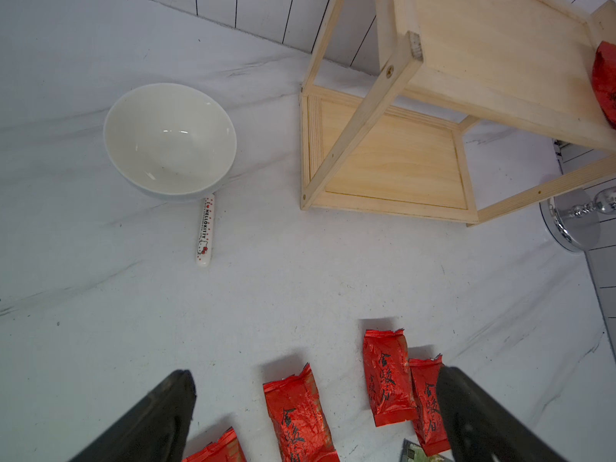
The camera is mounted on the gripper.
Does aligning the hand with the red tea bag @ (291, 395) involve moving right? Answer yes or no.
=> No
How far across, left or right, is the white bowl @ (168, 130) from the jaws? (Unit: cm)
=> Just about 16.0 centimetres to the left.
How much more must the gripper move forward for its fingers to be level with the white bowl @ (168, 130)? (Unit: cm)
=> About 25.3 centimetres, forward only.
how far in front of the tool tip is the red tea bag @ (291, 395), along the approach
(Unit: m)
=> Approx. 0.105 metres.
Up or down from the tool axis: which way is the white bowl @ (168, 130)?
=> It's up in the gripper's frame.
